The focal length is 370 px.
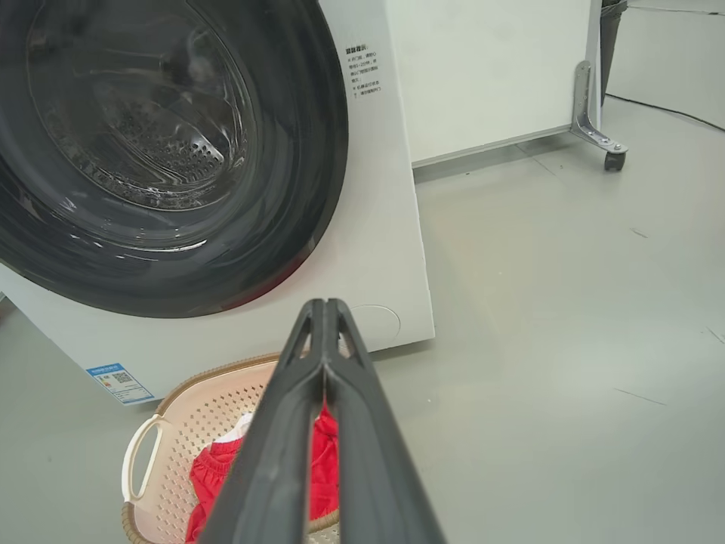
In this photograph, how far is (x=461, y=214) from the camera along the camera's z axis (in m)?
1.005

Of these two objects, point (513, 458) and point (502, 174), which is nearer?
point (513, 458)

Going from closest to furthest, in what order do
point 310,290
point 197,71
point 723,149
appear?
point 197,71, point 310,290, point 723,149

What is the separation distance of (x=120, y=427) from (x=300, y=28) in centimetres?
73.1

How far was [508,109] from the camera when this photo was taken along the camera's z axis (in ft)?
3.476

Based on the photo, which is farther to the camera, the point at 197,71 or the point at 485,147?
the point at 485,147

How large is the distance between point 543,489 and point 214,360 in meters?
0.505

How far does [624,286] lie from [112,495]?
0.937 metres

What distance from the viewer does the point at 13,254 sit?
1.451 feet

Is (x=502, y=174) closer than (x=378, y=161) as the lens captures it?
No

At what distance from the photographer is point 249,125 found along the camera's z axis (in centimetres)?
42.9

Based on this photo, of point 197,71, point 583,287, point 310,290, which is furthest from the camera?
point 583,287

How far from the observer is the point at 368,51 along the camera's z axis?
1.279 ft

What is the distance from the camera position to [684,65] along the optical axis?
139.5 centimetres

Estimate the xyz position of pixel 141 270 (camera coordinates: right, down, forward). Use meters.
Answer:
(-0.293, -0.003, 0.477)

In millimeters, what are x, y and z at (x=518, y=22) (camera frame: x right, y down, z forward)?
(375, -602, 952)

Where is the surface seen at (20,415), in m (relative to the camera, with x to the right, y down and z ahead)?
(-0.769, 0.322, 0.749)

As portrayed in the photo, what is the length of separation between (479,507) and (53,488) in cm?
70.8

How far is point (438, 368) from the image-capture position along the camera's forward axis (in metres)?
0.612

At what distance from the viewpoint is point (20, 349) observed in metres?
0.980

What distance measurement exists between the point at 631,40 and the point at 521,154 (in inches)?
43.54

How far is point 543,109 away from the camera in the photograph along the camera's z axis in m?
1.070

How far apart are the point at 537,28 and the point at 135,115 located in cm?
95.9
